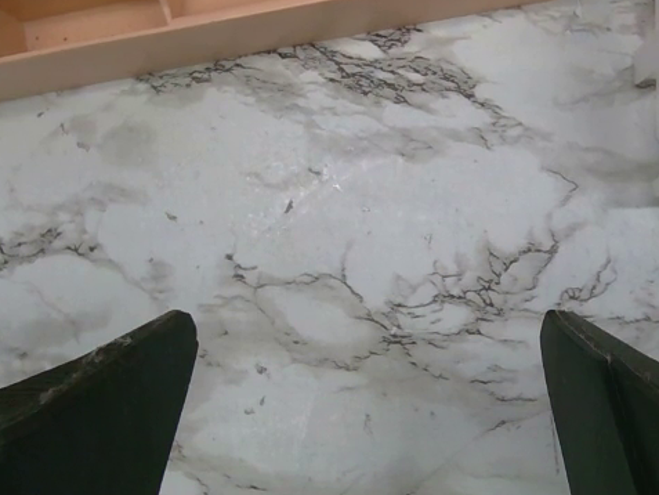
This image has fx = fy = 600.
Which of the surface at (637, 54) and the surface at (625, 414) is at the greater distance from the camera?
the surface at (637, 54)

How far away does the surface at (160, 273) sit from the point where this was shot in millimetres?
287mm

For this image, determine the depth of the surface at (294, 73). (Unit: millimetres)
274mm

Depth reading at the surface at (398, 119) in millimetres?
265mm

Estimate the distance from the camera to the surface at (82, 89). (Unit: millimetres)
293mm

What distance separates the surface at (484, 151) from the camera in millimetres?
258mm

